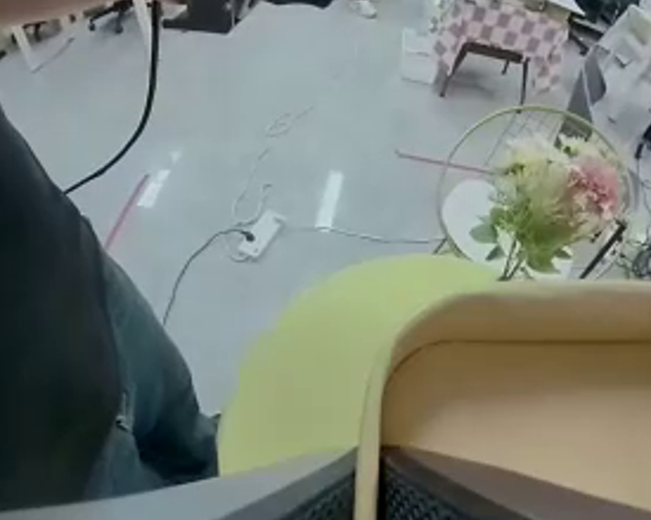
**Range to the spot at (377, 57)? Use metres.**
2.34m or so.

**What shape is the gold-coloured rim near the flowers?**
Round, like a ring

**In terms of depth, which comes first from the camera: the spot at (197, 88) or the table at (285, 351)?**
The table at (285, 351) is nearer.

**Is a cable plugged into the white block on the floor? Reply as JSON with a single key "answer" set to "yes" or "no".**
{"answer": "yes"}

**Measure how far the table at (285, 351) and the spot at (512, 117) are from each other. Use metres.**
Roughly 2.31m.

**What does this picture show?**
A high view of a room with a grey floor, showing a yellow-green surface and a tan padded object up close, a person in jeans at the left, flowers at the right, and a white power strip with cables on the floor.

